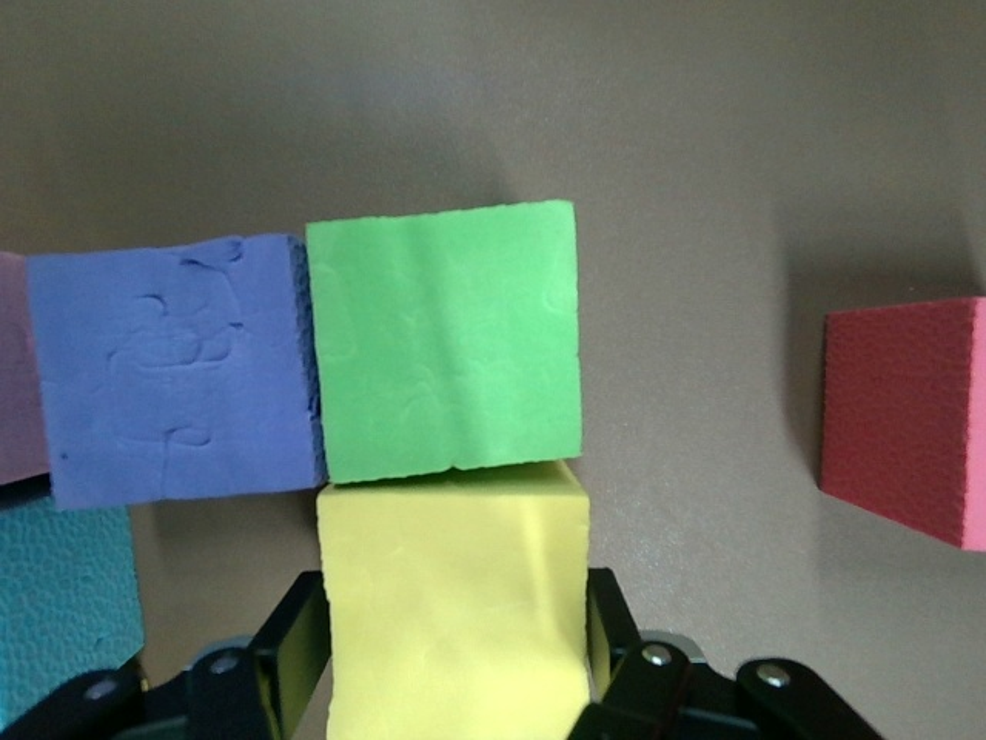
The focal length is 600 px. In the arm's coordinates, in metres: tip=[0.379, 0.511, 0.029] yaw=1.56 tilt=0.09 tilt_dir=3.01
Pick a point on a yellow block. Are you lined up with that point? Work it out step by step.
Yellow block: at (453, 569)
Where the gripper would land: (457, 589)
Error right in the picture ≈ 0.001 m
Error up in the picture ≈ 0.014 m
Picture right, in the arm's axes = (cos(yaw), sin(yaw)) = (cos(1.56), sin(1.56)) = (0.011, 1.000)
Picture up, in the arm's axes = (-sin(yaw), cos(yaw)) = (-1.000, 0.011)
Move = error right × picture right + error up × picture up = 0.001 × (0.011, 1.000) + 0.014 × (-1.000, 0.011) = (-0.014, 0.001) m
Goal = tip + move = (0.379, 0.511) + (-0.014, 0.001) = (0.365, 0.512) m
Distance to move = √((-0.014)² + 0.001²) = 0.014 m
Lined up (within 0.02 m)? 0.014 < 0.02, so yes
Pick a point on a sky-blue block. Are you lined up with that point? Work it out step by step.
Sky-blue block: at (176, 355)
Where the gripper would land: (457, 589)
Error right in the picture ≈ -0.062 m
Error up in the picture ≈ 0.065 m
Picture right, in the arm's axes = (cos(yaw), sin(yaw)) = (cos(1.56), sin(1.56)) = (0.011, 1.000)
Picture up, in the arm's axes = (-sin(yaw), cos(yaw)) = (-1.000, 0.011)
Move = error right × picture right + error up × picture up = -0.062 × (0.011, 1.000) + 0.065 × (-1.000, 0.011) = (-0.066, -0.061) m
Goal = tip + move = (0.379, 0.511) + (-0.066, -0.061) = (0.313, 0.450) m
Distance to move = √((-0.066)² + (-0.061)²) = 0.090 m
Lined up (within 0.02 m)? 0.090 ≥ 0.02, so no
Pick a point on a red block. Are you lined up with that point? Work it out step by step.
Red block: at (905, 366)
Where the gripper would land: (457, 589)
Error right in the picture ≈ 0.122 m
Error up in the picture ≈ 0.059 m
Picture right, in the arm's axes = (cos(yaw), sin(yaw)) = (cos(1.56), sin(1.56)) = (0.011, 1.000)
Picture up, in the arm's axes = (-sin(yaw), cos(yaw)) = (-1.000, 0.011)
Move = error right × picture right + error up × picture up = 0.122 × (0.011, 1.000) + 0.059 × (-1.000, 0.011) = (-0.058, 0.123) m
Goal = tip + move = (0.379, 0.511) + (-0.058, 0.123) = (0.321, 0.634) m
Distance to move = √((-0.058)² + 0.123²) = 0.136 m
Lined up (within 0.02 m)? 0.136 ≥ 0.02, so no
